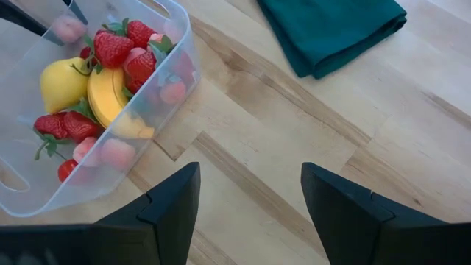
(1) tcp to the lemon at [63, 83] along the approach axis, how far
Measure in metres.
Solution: 0.139 metres.
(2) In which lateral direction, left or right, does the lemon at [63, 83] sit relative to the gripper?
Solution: Left.
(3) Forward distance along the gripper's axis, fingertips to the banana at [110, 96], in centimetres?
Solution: 13.2 centimetres.
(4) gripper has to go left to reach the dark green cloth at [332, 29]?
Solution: No.
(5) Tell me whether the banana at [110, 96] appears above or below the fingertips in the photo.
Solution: Above.
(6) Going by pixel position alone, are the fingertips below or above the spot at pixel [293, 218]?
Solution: Above.
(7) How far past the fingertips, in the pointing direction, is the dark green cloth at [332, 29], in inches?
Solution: 6.9 inches.
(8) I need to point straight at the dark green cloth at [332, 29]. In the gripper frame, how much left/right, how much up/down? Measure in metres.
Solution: Right 0.091 metres; up 0.068 metres.
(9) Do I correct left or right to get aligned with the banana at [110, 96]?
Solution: Left.
